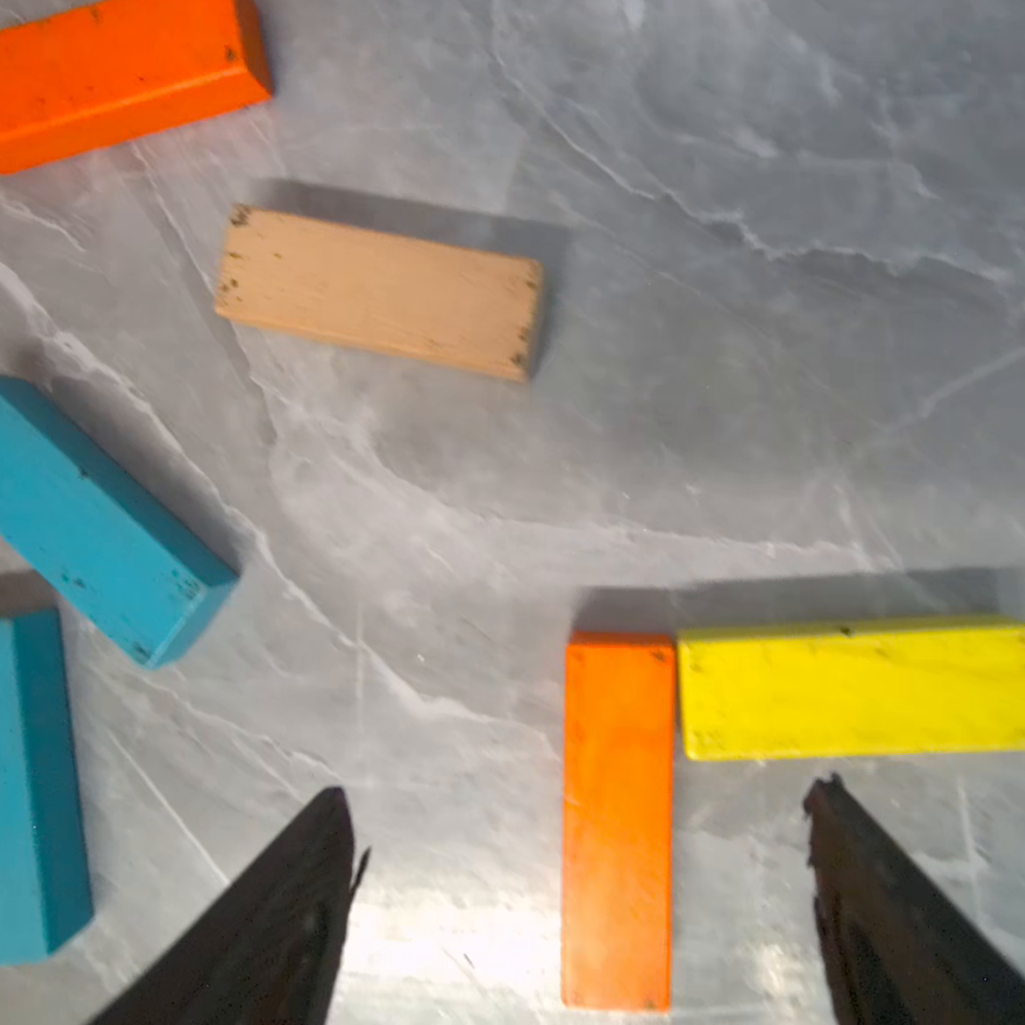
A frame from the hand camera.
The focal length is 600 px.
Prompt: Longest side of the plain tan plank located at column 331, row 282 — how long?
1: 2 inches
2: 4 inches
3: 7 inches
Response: 2: 4 inches

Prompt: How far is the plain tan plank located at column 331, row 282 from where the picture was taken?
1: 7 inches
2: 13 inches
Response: 1: 7 inches

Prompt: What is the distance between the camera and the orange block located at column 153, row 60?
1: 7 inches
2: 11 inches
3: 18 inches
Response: 1: 7 inches

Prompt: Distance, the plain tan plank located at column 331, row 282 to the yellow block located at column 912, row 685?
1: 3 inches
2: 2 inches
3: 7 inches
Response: 3: 7 inches

